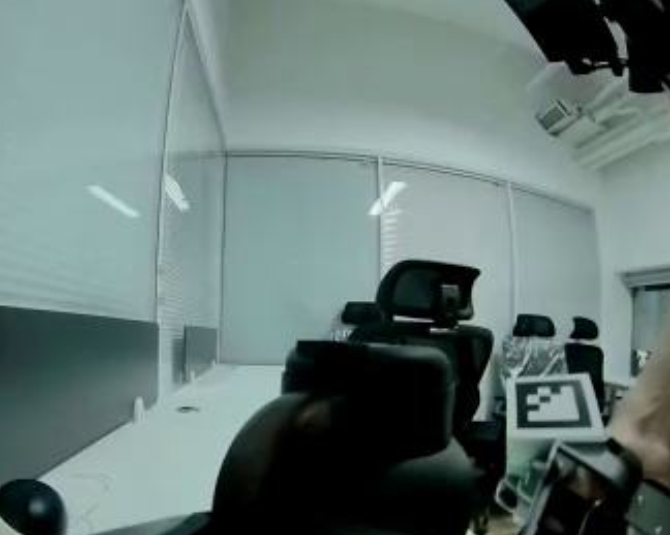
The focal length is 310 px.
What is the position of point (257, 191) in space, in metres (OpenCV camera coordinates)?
(-0.561, -0.596, 2.378)

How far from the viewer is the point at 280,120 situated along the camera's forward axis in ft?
8.225

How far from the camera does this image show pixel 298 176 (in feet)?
8.157

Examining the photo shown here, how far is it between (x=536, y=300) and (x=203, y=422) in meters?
3.004

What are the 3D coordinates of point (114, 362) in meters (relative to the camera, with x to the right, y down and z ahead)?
(-0.459, 0.181, 0.525)

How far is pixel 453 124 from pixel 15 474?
11.439ft

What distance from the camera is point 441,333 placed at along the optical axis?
975 millimetres

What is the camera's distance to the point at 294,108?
255.8 centimetres

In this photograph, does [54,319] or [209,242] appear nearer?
[54,319]

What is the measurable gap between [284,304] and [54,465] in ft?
6.430

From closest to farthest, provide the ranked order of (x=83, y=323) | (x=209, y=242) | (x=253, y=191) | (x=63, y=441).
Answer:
(x=63, y=441) → (x=83, y=323) → (x=209, y=242) → (x=253, y=191)

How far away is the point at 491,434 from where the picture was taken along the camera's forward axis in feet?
5.805

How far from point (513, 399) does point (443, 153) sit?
2.953m

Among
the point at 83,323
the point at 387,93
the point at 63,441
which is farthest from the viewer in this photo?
the point at 387,93

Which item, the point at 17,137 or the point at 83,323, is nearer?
the point at 17,137

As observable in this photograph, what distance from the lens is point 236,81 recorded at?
2.481 metres

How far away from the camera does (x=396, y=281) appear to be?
3.221 ft

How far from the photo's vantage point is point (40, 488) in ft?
0.382

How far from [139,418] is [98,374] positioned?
0.674ft

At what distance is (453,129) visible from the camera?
2.925 meters

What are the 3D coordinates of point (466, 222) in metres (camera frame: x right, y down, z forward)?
(1.110, -0.410, 2.766)

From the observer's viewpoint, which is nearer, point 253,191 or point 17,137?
point 17,137

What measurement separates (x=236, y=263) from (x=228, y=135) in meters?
1.033
